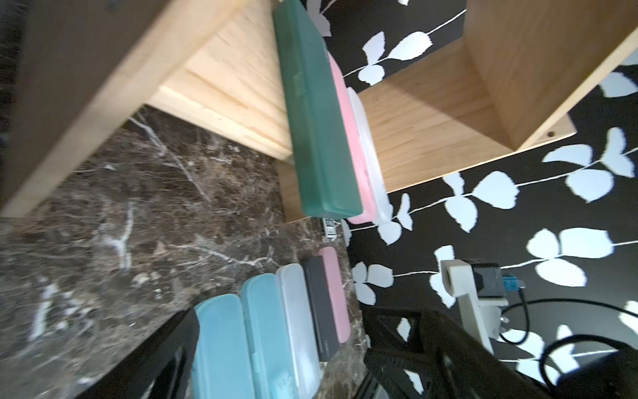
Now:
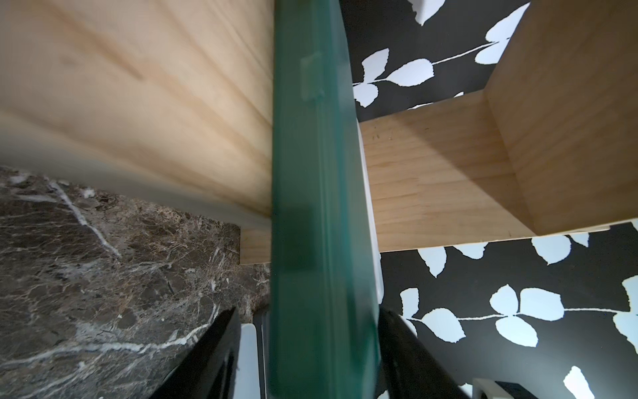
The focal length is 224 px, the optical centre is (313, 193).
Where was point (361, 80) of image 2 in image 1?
[365, 63]
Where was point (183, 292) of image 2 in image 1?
[248, 232]
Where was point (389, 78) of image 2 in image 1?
[390, 56]
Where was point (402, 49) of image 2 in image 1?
[395, 28]
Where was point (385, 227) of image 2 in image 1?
[391, 171]
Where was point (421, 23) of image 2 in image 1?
[405, 3]
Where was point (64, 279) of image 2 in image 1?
[186, 209]
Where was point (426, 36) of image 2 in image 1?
[413, 12]
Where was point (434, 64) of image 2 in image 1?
[428, 34]
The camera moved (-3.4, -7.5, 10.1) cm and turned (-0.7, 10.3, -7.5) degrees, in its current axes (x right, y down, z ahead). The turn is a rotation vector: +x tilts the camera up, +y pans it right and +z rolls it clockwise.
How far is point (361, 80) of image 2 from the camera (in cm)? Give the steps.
In image 1: (365, 63)
Lens distortion: small, but non-square pixels can throw off triangulation
Depth ~ 49.4 cm
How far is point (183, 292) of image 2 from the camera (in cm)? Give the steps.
In image 1: (248, 232)
Lens distortion: small, but non-square pixels can throw off triangulation
Depth ~ 27.7 cm
